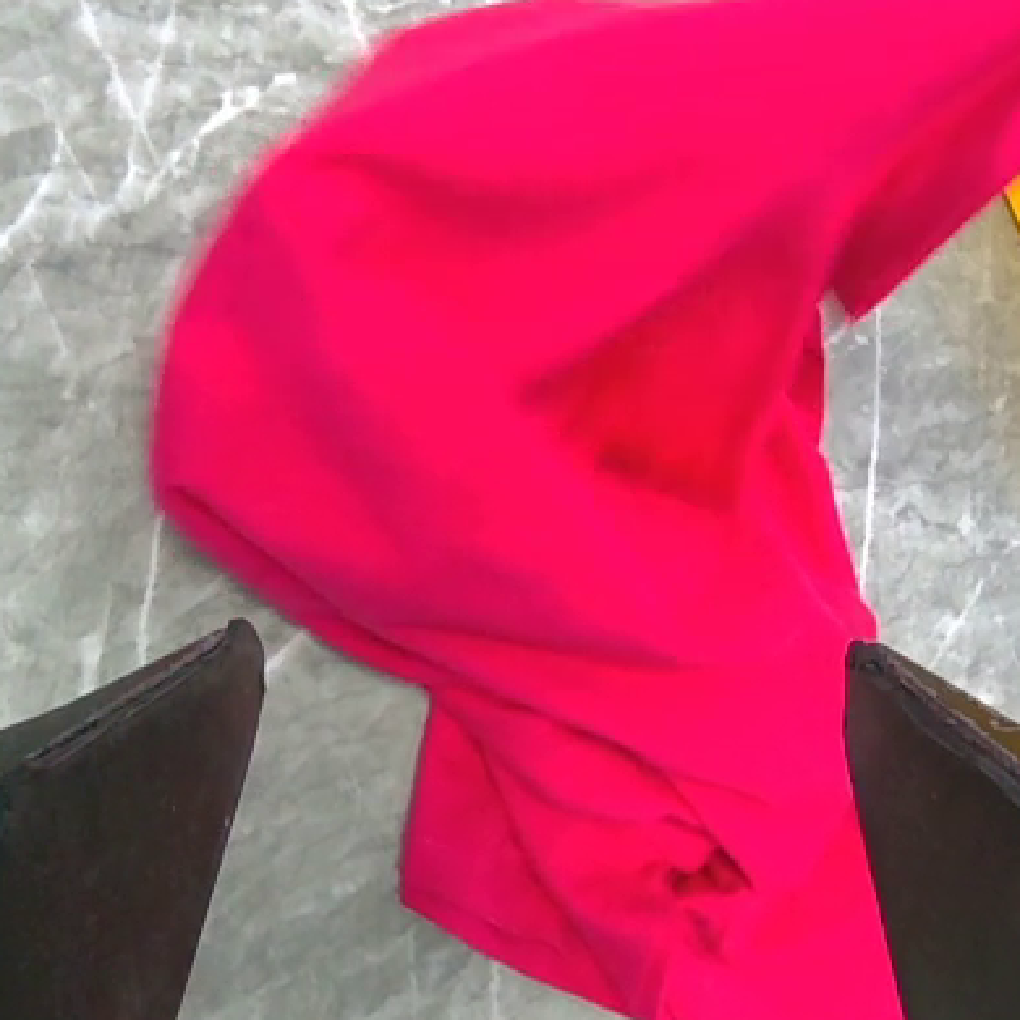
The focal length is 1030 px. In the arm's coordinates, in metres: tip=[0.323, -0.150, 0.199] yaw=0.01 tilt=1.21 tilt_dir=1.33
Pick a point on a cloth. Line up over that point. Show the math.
Cloth: pixel (493, 398)
Where the gripper would land: (220, 726)
Offset right in the image ≈ 0.042 m
Offset up in the image ≈ 0.085 m
Image right, in the arm's axes = (cos(yaw), sin(yaw)) = (cos(0.01), sin(0.01)) = (1.000, 0.010)
Image up, in the arm's axes = (-sin(yaw), cos(yaw)) = (-0.010, 1.000)
Move = offset right × image right + offset up × image up = 0.042 × (1.000, 0.010) + 0.085 × (-0.010, 1.000) = (0.041, 0.085) m
Target = tip + move = (0.323, -0.150) + (0.041, 0.085) = (0.364, -0.065) m
Length of the move = √(0.041² + 0.085²) = 0.094 m
Lined up already (within 0.02 m)? 0.094 ≥ 0.02, so no
